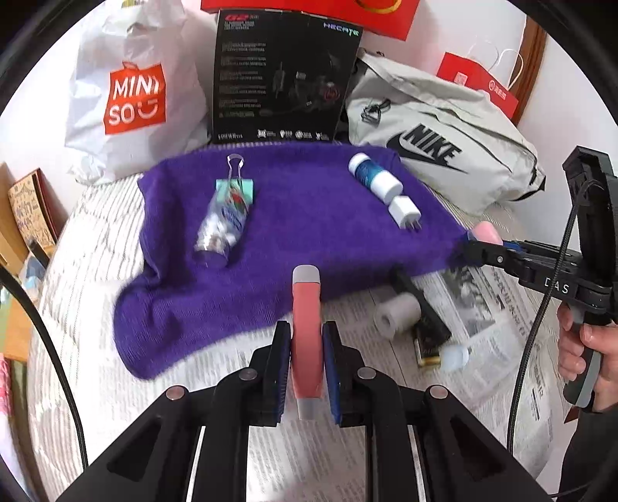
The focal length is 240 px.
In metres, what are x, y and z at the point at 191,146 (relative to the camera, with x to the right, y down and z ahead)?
(-0.175, -0.186, 0.300)

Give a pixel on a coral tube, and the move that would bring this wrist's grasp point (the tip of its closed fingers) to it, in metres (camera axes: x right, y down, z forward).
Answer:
[306,331], offset (0.001, -0.002, -0.013)

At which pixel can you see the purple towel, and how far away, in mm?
[278, 231], 232 mm

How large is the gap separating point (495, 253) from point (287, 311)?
0.581 ft

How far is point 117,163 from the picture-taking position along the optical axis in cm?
22.7

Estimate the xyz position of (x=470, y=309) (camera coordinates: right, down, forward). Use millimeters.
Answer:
(187, 47, 219)

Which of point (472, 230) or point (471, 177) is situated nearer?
point (472, 230)

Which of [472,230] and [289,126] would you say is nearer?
[472,230]

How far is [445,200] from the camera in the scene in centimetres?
35.3

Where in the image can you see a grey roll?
(395, 315)

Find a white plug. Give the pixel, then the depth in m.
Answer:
(405, 210), 0.254 m

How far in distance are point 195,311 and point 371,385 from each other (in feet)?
0.396

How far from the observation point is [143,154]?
23.8 cm

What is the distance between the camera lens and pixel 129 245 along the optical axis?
0.200 m

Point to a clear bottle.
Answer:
(222,228)

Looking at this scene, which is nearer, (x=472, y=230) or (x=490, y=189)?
(x=472, y=230)

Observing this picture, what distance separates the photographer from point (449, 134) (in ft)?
0.926

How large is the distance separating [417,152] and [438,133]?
5.0cm

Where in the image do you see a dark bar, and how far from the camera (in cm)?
(423,316), 17.7 cm

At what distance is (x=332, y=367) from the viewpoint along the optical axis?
0.274 feet

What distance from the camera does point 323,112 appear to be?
0.330m

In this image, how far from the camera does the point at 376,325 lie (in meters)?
0.192

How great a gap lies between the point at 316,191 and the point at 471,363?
0.860 feet
